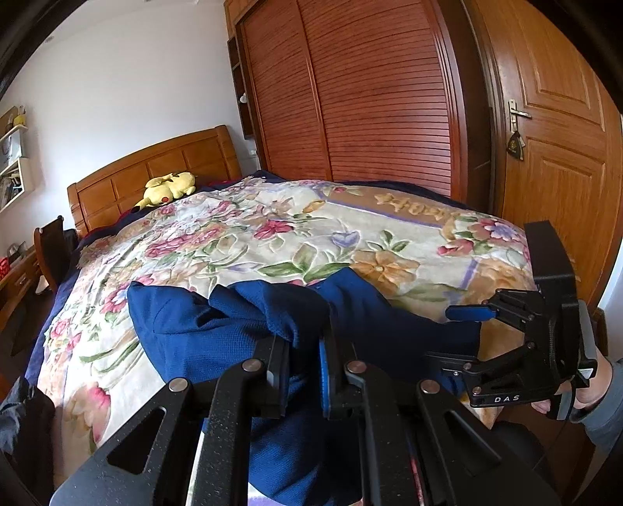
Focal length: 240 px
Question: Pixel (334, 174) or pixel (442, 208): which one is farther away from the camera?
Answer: pixel (334, 174)

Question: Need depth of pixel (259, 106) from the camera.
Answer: 141.8 centimeters

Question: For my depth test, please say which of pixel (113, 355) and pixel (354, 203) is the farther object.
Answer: pixel (354, 203)

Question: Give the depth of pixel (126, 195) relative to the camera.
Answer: 136.1 centimeters

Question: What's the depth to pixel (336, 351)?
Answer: 8.6 centimeters

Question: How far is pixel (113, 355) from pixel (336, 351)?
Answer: 52.6 centimeters

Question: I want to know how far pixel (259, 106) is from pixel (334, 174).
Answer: 84.2 centimeters

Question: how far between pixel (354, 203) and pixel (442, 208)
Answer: 29.0 centimeters

